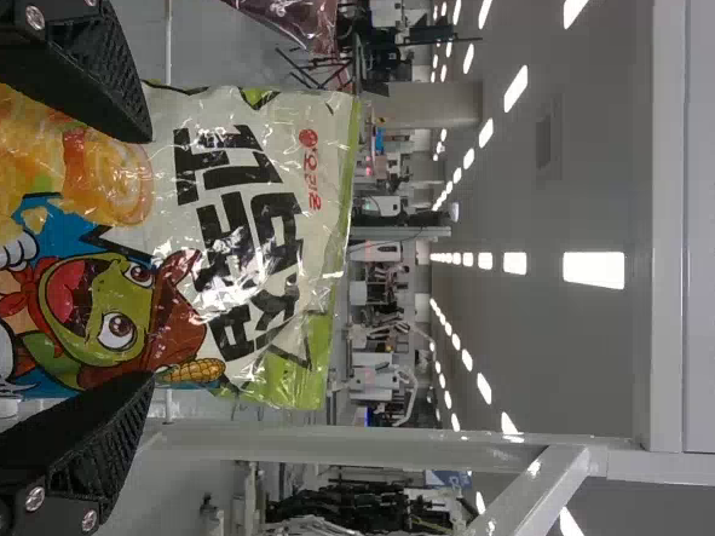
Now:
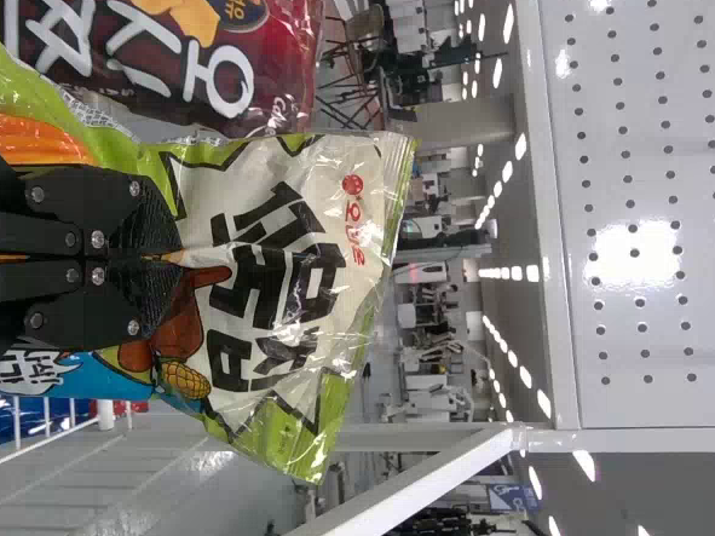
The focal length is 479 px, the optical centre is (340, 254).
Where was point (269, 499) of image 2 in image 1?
[207, 471]
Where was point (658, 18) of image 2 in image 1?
out of view
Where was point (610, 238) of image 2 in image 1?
out of view
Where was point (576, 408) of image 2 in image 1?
[679, 427]
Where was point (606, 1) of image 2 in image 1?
out of view
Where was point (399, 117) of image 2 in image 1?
[371, 90]
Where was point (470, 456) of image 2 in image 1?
[556, 492]
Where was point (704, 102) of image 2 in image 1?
out of view
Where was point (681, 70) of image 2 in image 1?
out of view
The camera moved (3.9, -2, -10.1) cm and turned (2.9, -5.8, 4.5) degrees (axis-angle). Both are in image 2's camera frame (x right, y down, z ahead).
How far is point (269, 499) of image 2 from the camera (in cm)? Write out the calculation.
Match in image 1: (207, 471)
Lens distortion: small
Corrected for the turn = (207, 471) rotated by (-2.9, 5.8, -4.5) degrees = (274, 504)
Parallax in x = 274 - 269 = 5 px, too small to triangulate
Depth ≈ 280.6 cm
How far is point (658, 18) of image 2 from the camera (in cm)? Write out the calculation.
Match in image 1: out of view, so can't triangulate
Depth ≈ 30.4 cm
